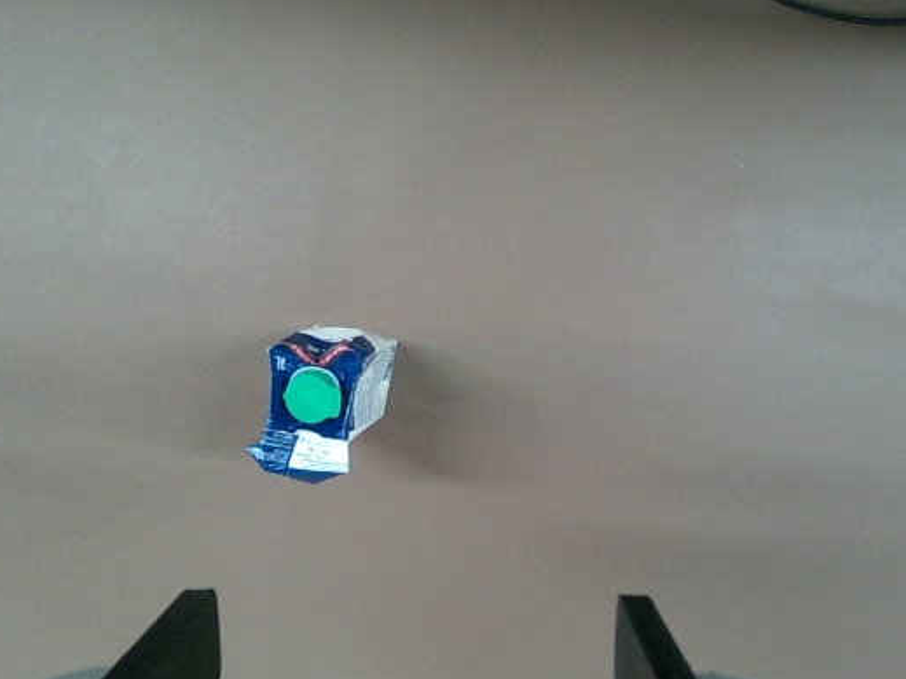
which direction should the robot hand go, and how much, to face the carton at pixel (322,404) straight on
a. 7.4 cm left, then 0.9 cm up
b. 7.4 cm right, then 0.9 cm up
a
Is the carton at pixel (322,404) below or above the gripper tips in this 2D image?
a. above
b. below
a
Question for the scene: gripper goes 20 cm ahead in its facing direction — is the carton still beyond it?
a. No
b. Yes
b
